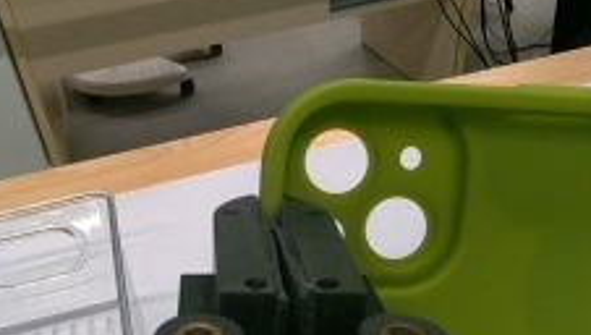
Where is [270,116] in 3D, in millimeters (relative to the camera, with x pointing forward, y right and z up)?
(1816, -84, 159)

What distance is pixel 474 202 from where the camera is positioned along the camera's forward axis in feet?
0.329

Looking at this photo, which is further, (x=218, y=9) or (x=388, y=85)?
(x=218, y=9)

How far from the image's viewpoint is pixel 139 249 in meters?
0.346

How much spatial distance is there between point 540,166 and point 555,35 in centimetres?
156.8

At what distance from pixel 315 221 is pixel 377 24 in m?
2.067

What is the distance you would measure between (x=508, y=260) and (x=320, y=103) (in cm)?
4.2

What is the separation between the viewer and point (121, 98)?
1.972 metres

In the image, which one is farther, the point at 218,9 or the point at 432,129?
the point at 218,9

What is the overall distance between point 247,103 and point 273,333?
1.842m

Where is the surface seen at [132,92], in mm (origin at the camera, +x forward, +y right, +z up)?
(1883, -554, 253)

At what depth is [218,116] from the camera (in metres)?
1.835

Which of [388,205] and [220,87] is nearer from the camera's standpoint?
[388,205]

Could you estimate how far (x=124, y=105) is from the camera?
1.929 metres

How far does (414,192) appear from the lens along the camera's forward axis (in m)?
0.102

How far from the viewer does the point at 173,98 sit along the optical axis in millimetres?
1952

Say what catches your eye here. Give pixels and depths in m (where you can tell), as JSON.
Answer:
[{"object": "green case", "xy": [571, 252], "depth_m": 0.104}, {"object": "clear case", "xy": [1, 331]}]

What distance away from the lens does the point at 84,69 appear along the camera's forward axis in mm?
1398
